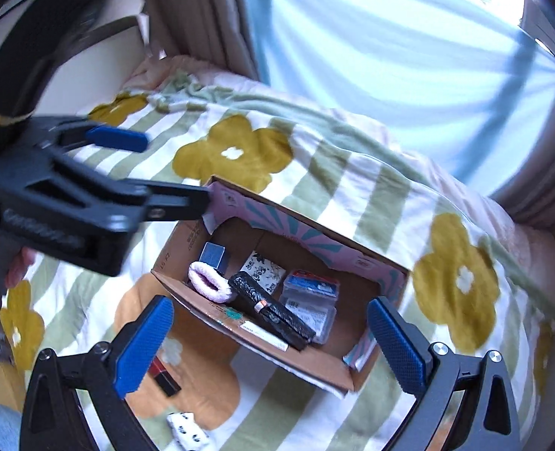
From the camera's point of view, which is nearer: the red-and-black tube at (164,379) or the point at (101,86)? red-and-black tube at (164,379)
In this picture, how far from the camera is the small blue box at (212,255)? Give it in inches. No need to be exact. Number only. 13
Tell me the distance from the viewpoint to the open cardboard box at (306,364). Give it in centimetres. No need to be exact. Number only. 23
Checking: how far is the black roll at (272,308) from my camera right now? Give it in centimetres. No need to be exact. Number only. 29
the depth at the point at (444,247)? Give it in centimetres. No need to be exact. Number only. 36
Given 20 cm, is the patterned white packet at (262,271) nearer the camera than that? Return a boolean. false
